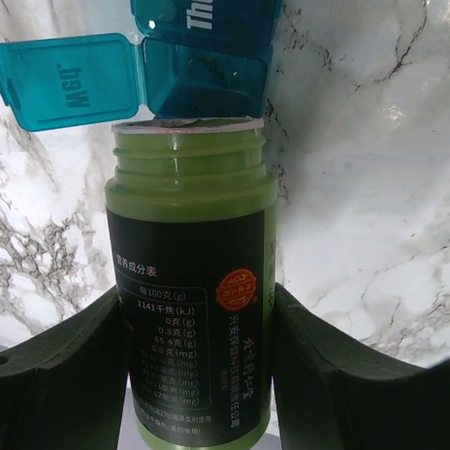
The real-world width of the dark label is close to 3.8 cm.
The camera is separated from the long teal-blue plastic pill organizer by 11.1 cm.
